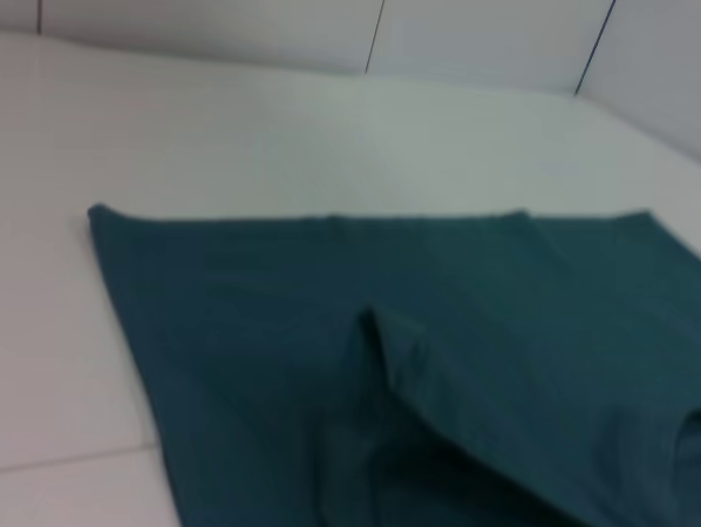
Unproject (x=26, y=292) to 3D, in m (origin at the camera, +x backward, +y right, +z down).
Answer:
(-0.397, -0.179, 0.016)

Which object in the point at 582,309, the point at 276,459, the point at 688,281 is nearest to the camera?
the point at 276,459

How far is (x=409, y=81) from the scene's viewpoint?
956 millimetres

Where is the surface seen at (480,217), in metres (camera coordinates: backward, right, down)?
(-0.631, 0.114, -0.040)

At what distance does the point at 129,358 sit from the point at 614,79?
906 millimetres

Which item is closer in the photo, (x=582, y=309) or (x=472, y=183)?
(x=582, y=309)

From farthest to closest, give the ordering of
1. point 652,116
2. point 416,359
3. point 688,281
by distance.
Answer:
point 652,116 > point 688,281 > point 416,359

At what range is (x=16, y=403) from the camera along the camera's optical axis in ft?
1.08

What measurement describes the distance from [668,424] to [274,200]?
32.1 cm

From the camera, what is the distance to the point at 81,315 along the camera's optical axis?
39.2cm

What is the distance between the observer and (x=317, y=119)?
75.2 cm

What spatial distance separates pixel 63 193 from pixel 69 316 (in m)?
0.14

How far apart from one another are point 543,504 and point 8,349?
27.4cm

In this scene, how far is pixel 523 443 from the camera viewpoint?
38.6 centimetres

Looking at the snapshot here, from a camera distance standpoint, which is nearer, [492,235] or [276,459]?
[276,459]

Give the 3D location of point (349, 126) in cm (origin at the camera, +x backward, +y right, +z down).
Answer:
(-75.8, -0.1, -14.5)

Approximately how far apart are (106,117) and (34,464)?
395mm

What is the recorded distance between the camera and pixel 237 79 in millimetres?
802

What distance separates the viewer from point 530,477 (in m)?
0.36

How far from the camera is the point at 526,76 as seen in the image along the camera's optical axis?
1.05 m

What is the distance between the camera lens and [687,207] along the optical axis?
0.79m

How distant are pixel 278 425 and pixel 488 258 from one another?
27.1cm

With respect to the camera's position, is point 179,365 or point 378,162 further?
point 378,162
